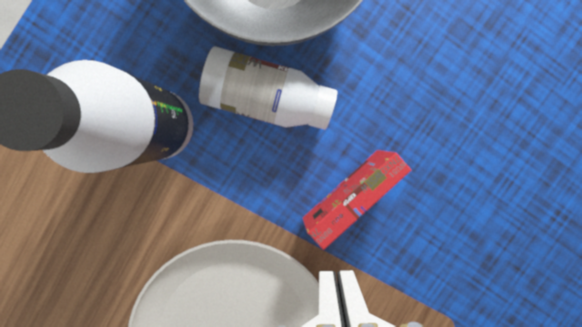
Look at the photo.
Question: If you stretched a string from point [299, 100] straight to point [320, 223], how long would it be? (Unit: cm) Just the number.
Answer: 8.6

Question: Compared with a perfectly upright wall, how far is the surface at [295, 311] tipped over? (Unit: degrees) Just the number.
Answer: 90

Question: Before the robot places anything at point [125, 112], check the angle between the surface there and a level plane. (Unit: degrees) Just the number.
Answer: 66

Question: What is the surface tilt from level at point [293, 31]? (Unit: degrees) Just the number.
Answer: 49

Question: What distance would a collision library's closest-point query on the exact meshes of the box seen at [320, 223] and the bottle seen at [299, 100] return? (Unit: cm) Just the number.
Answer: 4.2

